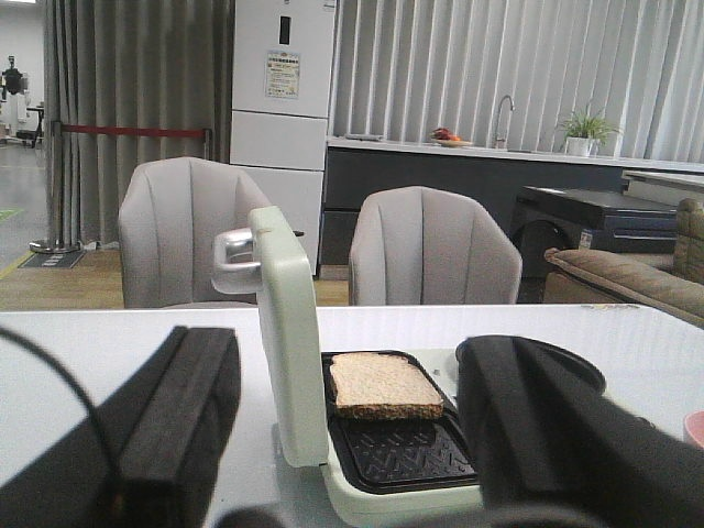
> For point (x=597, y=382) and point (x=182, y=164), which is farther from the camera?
Point (x=182, y=164) lies farther out.
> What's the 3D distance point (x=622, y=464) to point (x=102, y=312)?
About 35.9 inches, straight-line.
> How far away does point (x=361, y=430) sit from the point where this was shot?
20.0 inches or so.
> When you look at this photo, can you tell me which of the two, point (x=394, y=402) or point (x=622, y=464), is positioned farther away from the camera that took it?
Farther: point (x=394, y=402)
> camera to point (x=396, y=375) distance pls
It's about 23.3 inches away.
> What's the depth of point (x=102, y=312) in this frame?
The camera is 34.1 inches from point (x=102, y=312).
